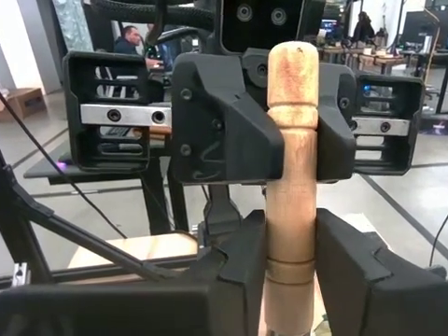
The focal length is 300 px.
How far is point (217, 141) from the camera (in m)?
0.145
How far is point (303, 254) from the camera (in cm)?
9.8
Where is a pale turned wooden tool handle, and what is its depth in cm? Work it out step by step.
Pixel: (294, 55)
Edges: (267, 188), (315, 189)
Size in pixels = √((315 - 267)² + (189 - 188)²) = 48 px
Actual size ≈ 1.6 cm
Depth = focal length · actual size / size in pixels = 300 · 1.6 / 48 = 10.0 cm
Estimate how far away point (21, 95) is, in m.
4.697
